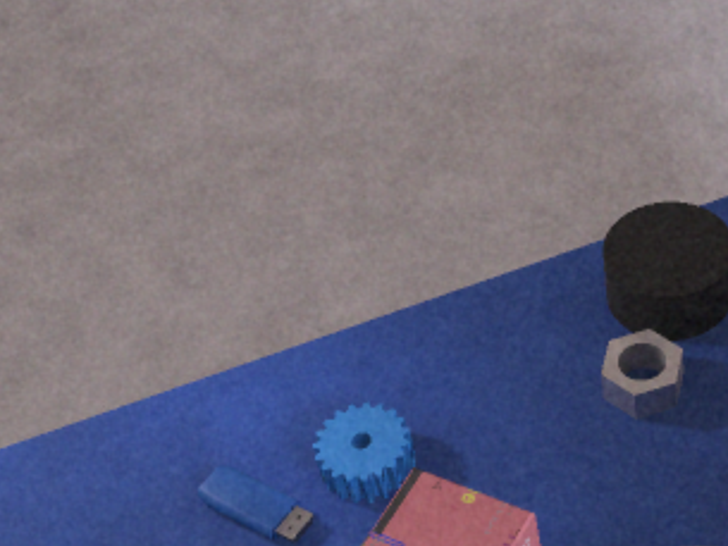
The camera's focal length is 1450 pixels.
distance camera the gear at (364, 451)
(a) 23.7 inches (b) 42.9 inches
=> (a)
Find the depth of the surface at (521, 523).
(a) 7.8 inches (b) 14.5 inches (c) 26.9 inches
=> (b)
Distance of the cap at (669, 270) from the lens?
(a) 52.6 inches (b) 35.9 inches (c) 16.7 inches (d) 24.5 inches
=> (d)
